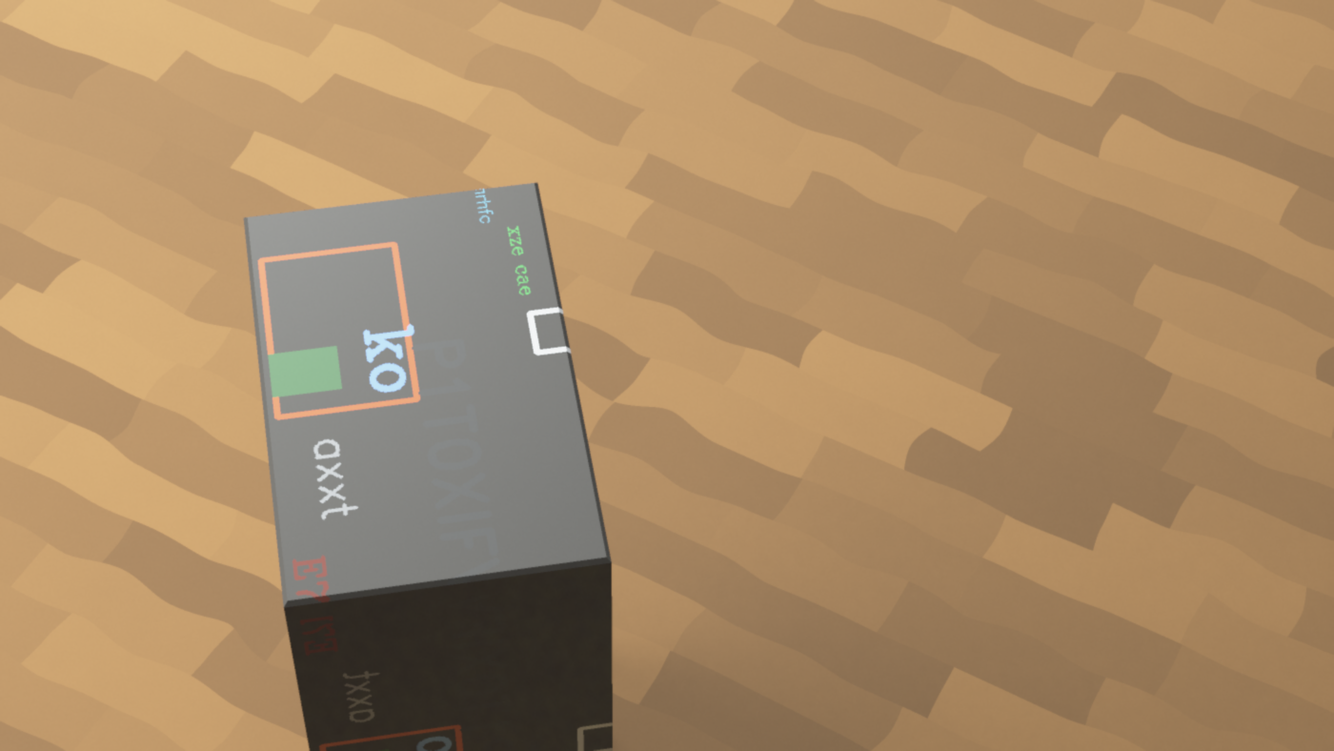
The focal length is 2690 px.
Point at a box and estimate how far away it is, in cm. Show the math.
Position in the image: (432, 477)
Endpoints: (273, 497), (592, 464)
Size in the image = sqrt((592 - 273)**2 + (497 - 464)**2) = 321 px
Real size ~ 5.7 cm
Distance from the camera = focal length * real size / size in the image = 2690 * 5.7 / 321 = 47.8 cm
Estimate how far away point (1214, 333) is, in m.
0.72
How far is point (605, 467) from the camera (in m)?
0.69
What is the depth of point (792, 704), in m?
0.65
